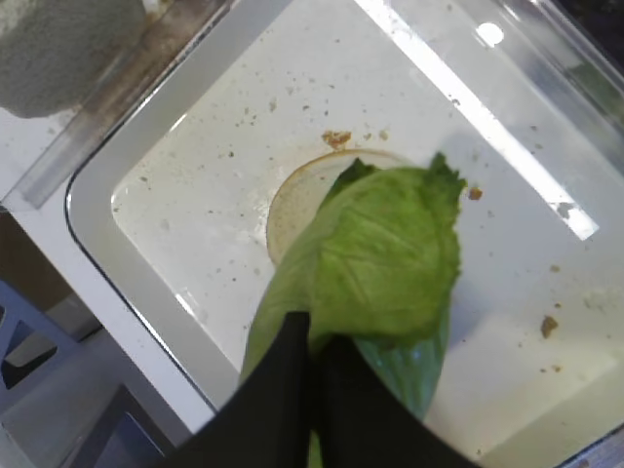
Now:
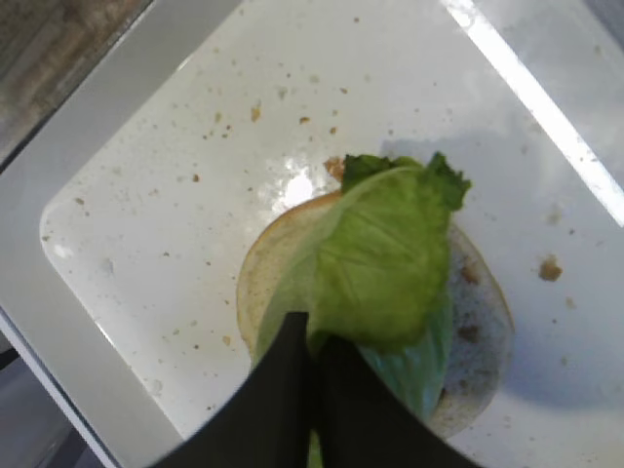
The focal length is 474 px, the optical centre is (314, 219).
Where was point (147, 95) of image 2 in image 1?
[196, 98]
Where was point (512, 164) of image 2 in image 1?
[443, 125]
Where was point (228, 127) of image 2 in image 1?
[254, 116]
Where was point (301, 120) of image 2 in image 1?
[304, 108]
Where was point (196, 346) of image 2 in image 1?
[234, 279]
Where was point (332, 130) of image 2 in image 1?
[326, 112]
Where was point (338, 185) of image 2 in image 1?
[332, 150]
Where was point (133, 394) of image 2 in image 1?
[186, 321]
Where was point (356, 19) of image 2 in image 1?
[337, 40]
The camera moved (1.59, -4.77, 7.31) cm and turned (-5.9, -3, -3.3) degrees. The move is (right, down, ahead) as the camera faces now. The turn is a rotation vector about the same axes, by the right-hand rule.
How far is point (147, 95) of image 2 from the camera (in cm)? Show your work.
In image 1: (196, 98)
Lens distortion: small
Corrected for the turn = (196, 98) rotated by (5.9, 3, 3.3) degrees = (227, 40)
Shift in x = 227 - 147 = 80 px
Pixels from centre = 227 - 314 = -87 px
Depth = (focal length * move right - pixels from centre * move ahead) / shift = (474 * 1.59 - (-87) * 7.31) / 80 = (753.66 - (-635.97)) / 80 = 1389.63 / 80 = 17.4 cm
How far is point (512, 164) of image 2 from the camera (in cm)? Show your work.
In image 1: (443, 125)
Lens distortion: small
Corrected for the turn = (443, 125) rotated by (5.9, 3, 3.3) degrees = (481, 80)
Shift in y = 80 - 164 = -84 px
Pixels from centre = 80 - 219 = -139 px
Depth = (focal length * move down - pixels from centre * move ahead) / shift = (474 * (-4.77) - (-139) * 7.31) / (-84) = (-2260.98 - (-1016.09)) / (-84) = -1244.89 / (-84) = 14.8 cm
